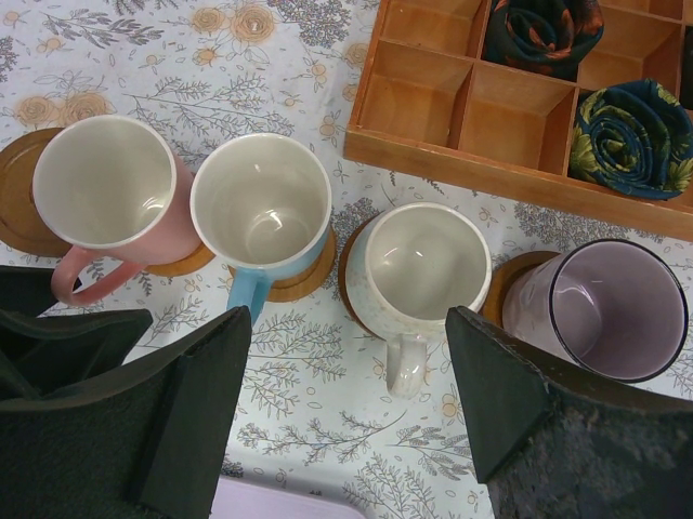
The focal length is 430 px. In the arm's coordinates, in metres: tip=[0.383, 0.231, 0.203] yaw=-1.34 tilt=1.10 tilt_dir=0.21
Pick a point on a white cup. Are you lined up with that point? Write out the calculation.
White cup: pixel (419, 260)
Spot straight below the gripper: (341, 342)
Offset right in the image ≈ 0.063 m
Offset up in the image ≈ 0.064 m
Image right, in the arm's axes = (cos(yaw), sin(yaw)) = (cos(-1.34), sin(-1.34)) = (0.229, -0.973)
Image up, in the arm's axes = (-sin(yaw), cos(yaw)) = (0.973, 0.229)
Move = offset right × image right + offset up × image up = 0.063 × (0.229, -0.973) + 0.064 × (0.973, 0.229) = (0.077, -0.047) m
New position = tip + move = (0.383, 0.231) + (0.077, -0.047) = (0.460, 0.184) m
Distance to move = √(0.077² + (-0.047)²) = 0.090 m
Lined up (within 0.02 m)? 0.090 ≥ 0.02, so no
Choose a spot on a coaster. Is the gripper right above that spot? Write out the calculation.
Coaster: pixel (25, 231)
Spot straight below the gripper: (341, 342)
Offset right in the image ≈ -0.252 m
Offset up in the image ≈ 0.085 m
Image right, in the arm's axes = (cos(yaw), sin(yaw)) = (cos(-1.34), sin(-1.34)) = (0.229, -0.973)
Image up, in the arm's axes = (-sin(yaw), cos(yaw)) = (0.973, 0.229)
Move = offset right × image right + offset up × image up = -0.252 × (0.229, -0.973) + 0.085 × (0.973, 0.229) = (0.025, 0.265) m
New position = tip + move = (0.383, 0.231) + (0.025, 0.265) = (0.408, 0.496) m
Distance to move = √(0.025² + 0.265²) = 0.266 m
Lined up (within 0.02 m)? 0.266 ≥ 0.02, so no
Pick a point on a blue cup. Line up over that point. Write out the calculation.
Blue cup: pixel (261, 197)
Spot straight below the gripper: (341, 342)
Offset right in the image ≈ -0.061 m
Offset up in the image ≈ 0.105 m
Image right, in the arm's axes = (cos(yaw), sin(yaw)) = (cos(-1.34), sin(-1.34)) = (0.229, -0.973)
Image up, in the arm's axes = (-sin(yaw), cos(yaw)) = (0.973, 0.229)
Move = offset right × image right + offset up × image up = -0.061 × (0.229, -0.973) + 0.105 × (0.973, 0.229) = (0.088, 0.083) m
New position = tip + move = (0.383, 0.231) + (0.088, 0.083) = (0.471, 0.314) m
Distance to move = √(0.088² + 0.083²) = 0.121 m
Lined up before moving (within 0.02 m)? 0.121 ≥ 0.02, so no
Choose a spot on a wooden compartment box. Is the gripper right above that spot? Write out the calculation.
Wooden compartment box: pixel (441, 114)
Spot straight below the gripper: (341, 342)
Offset right in the image ≈ 0.089 m
Offset up in the image ≈ 0.200 m
Image right, in the arm's axes = (cos(yaw), sin(yaw)) = (cos(-1.34), sin(-1.34)) = (0.229, -0.973)
Image up, in the arm's axes = (-sin(yaw), cos(yaw)) = (0.973, 0.229)
Move = offset right × image right + offset up × image up = 0.089 × (0.229, -0.973) + 0.200 × (0.973, 0.229) = (0.215, -0.041) m
New position = tip + move = (0.383, 0.231) + (0.215, -0.041) = (0.598, 0.190) m
Distance to move = √(0.215² + (-0.041)²) = 0.219 m
Lined up (within 0.02 m)? 0.219 ≥ 0.02, so no
